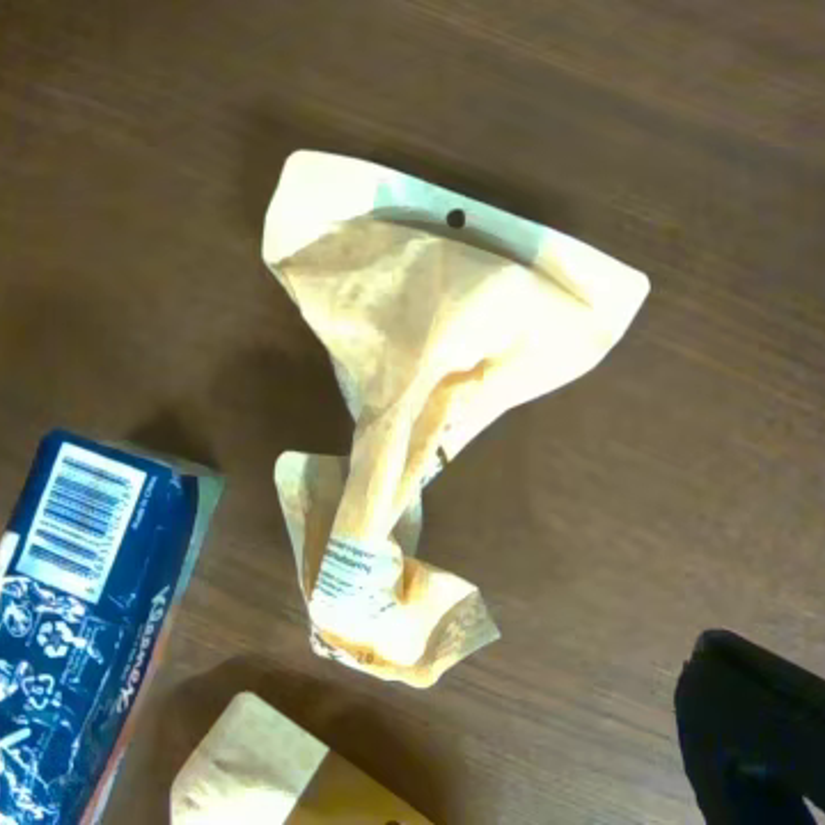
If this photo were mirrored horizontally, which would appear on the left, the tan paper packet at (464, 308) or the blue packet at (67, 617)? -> The tan paper packet
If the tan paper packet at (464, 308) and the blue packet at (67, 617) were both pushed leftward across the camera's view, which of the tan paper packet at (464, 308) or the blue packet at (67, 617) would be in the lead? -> The blue packet
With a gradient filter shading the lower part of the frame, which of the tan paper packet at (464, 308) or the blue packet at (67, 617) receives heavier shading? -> The blue packet
